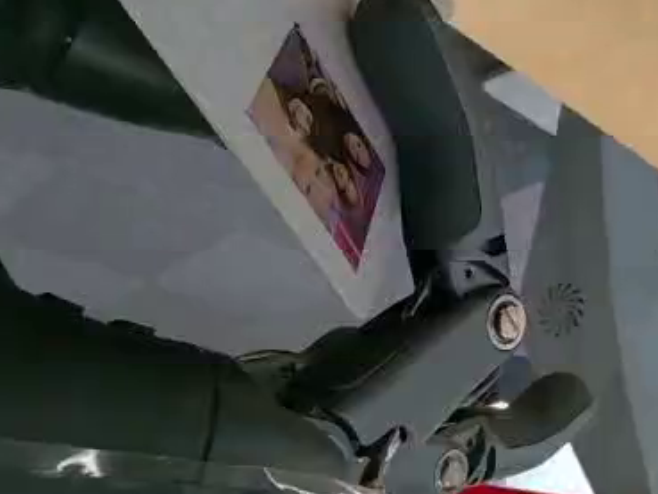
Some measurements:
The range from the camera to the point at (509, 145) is 1.74 meters.
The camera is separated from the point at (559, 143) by 1.38 meters.
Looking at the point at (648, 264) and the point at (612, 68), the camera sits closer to the point at (612, 68).
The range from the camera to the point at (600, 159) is 1.31 meters.
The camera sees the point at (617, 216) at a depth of 1.28 meters.
